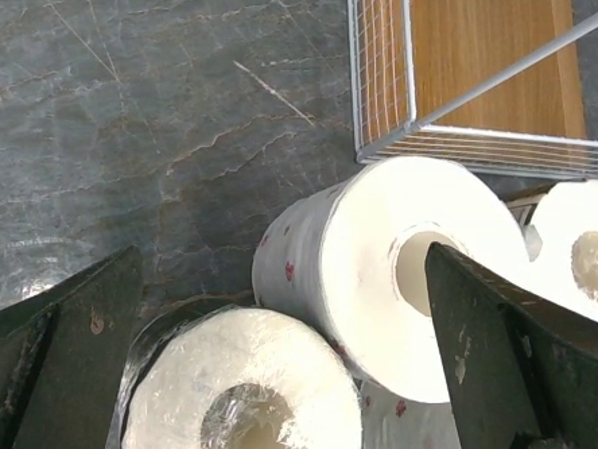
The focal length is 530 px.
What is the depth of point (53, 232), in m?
0.299
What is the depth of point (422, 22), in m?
0.385
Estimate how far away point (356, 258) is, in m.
0.226
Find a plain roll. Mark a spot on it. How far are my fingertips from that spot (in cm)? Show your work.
Where the fingertips would meet: pixel (282, 254), depth ≈ 14.9 cm
Plain roll: pixel (244, 420), depth ≈ 20.9 cm
Forward = object depth - fingertip depth = 20.9 - 14.9 = 6.0 cm
Right of the fingertips ≈ -1.6 cm
Down from the fingertips ≈ 7.4 cm
Straight-line distance = √(forward² + right² + down²) = √(6.0² + (-1.6)² + 7.4²) = 9.7 cm
